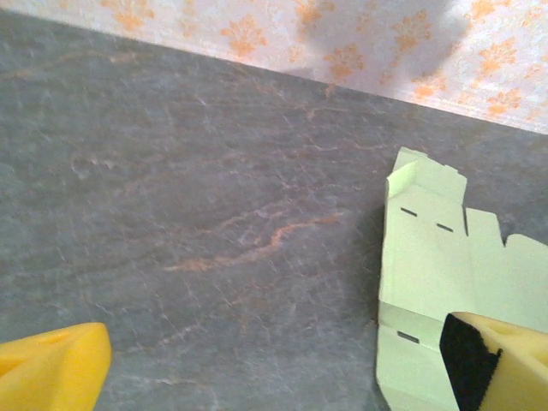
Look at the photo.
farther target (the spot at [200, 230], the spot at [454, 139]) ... the spot at [454, 139]
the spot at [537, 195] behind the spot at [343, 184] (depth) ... 9.8 centimeters
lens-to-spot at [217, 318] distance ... 24.7 centimeters
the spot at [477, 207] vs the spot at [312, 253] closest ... the spot at [312, 253]
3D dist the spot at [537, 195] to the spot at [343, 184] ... 31.1 centimeters
